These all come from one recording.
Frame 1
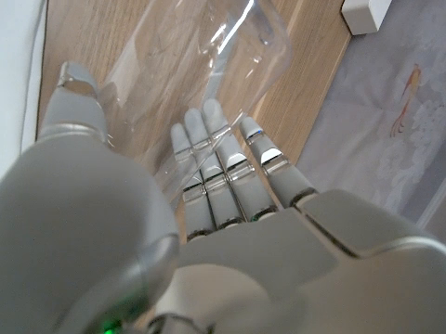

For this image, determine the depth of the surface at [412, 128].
34.9 centimeters.
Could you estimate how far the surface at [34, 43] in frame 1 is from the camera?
15.7 centimeters.
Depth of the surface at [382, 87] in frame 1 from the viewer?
39.4 centimeters.
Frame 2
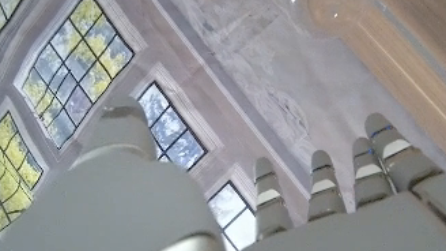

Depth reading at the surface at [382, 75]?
42.3 centimeters.
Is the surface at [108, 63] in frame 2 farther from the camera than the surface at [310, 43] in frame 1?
Yes.
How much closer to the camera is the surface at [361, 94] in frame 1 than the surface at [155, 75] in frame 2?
21.1 centimeters.
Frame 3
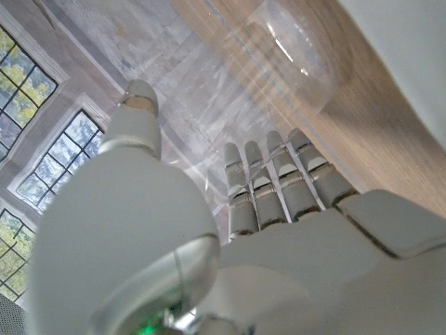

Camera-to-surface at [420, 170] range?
11.2 centimeters.
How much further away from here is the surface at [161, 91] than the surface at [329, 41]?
40.0 centimeters.
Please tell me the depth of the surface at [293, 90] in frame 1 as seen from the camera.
39.0 centimeters.
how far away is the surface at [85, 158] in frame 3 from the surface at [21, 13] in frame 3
30.0 centimeters.
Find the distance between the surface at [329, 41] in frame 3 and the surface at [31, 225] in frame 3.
77.3 centimeters.
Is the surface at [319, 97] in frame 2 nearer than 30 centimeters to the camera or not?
No.
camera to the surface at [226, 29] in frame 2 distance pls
57.5 centimeters.
